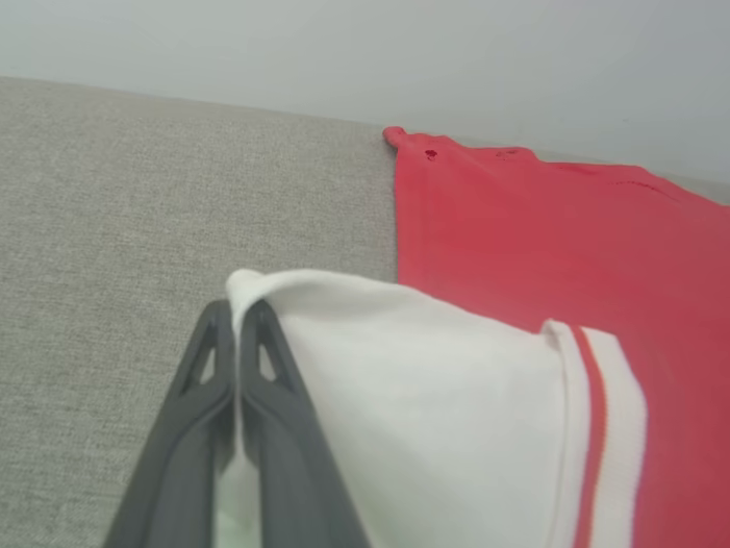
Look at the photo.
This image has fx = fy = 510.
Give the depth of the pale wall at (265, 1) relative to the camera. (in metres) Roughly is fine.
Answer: 0.49 m
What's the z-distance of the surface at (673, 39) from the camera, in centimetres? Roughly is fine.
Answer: 57 cm
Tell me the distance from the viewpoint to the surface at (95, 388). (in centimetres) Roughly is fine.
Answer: 16 cm
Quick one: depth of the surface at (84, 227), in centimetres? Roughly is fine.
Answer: 22 cm
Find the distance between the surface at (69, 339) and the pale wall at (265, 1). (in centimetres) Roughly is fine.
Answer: 43 cm
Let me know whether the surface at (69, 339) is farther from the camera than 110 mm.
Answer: yes
